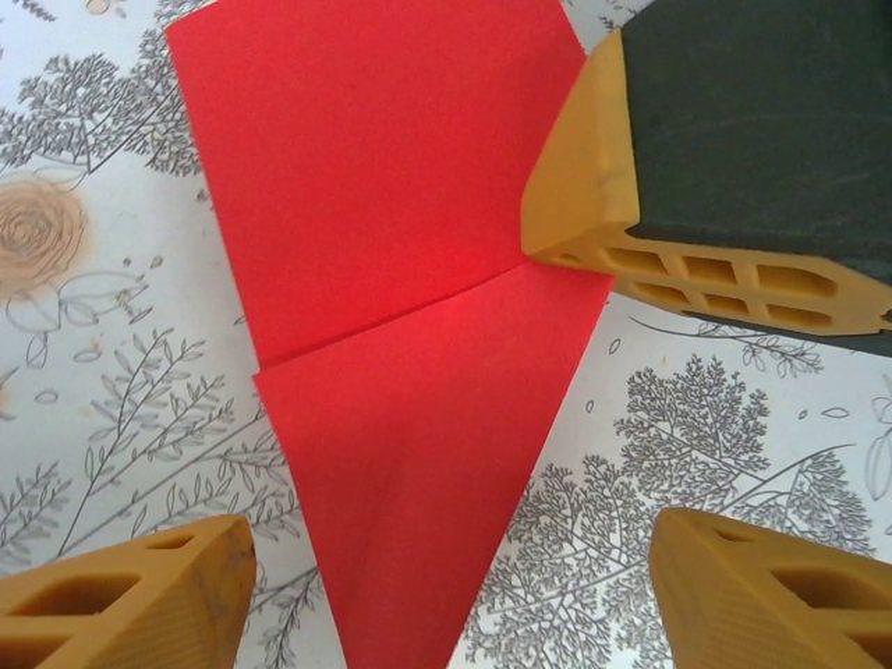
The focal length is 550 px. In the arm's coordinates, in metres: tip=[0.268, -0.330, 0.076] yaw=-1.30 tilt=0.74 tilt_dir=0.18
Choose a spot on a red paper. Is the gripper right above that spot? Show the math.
Red paper: pixel (416, 418)
Where the gripper would land: (441, 531)
Gap right in the image ~ -0.006 m
Gap up in the image ~ 0.023 m
Image right, in the arm's axes = (cos(yaw), sin(yaw)) = (cos(-1.30), sin(-1.30)) = (0.267, -0.964)
Image up, in the arm's axes = (-sin(yaw), cos(yaw)) = (0.964, 0.267)
Move = gap right * image right + gap up * image up = -0.006 * (0.267, -0.964) + 0.023 * (0.964, 0.267) = (0.021, 0.012) m
New position = tip + move = (0.268, -0.330) + (0.021, 0.012) = (0.289, -0.318) m
Distance to move = sqrt(0.021**2 + 0.012**2) = 0.024 m
Lined up (within 0.02 m)? 0.024 >= 0.02, so no
